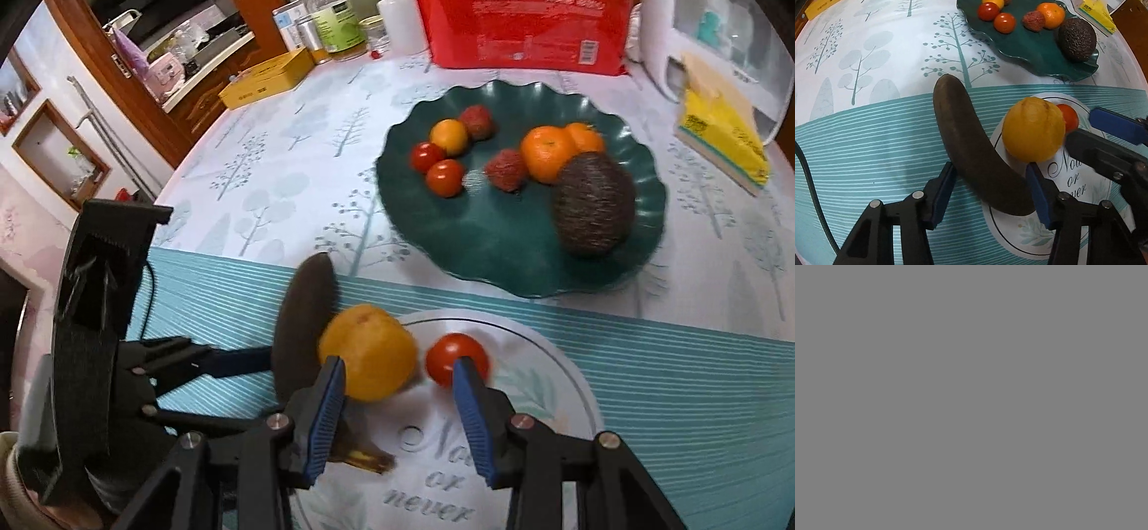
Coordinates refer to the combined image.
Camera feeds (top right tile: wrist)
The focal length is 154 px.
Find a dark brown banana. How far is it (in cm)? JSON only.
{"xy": [972, 147], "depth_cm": 10.4}
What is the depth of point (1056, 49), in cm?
19.1
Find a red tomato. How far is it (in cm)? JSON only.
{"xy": [1068, 117], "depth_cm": 14.0}
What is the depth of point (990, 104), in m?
0.150
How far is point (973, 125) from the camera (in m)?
0.111
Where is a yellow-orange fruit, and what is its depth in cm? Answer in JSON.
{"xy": [1033, 129], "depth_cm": 10.1}
